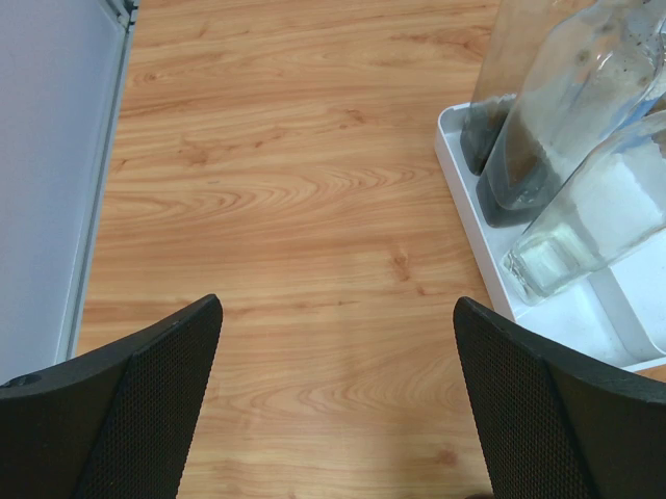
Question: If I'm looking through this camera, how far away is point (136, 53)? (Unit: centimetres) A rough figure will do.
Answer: 52 centimetres

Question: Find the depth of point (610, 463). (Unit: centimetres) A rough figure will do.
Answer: 7 centimetres

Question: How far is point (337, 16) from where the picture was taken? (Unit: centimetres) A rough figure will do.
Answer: 51 centimetres

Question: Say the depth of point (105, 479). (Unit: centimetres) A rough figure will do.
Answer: 8 centimetres

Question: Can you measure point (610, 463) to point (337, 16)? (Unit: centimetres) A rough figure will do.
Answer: 56 centimetres

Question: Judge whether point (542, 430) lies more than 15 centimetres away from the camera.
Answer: no

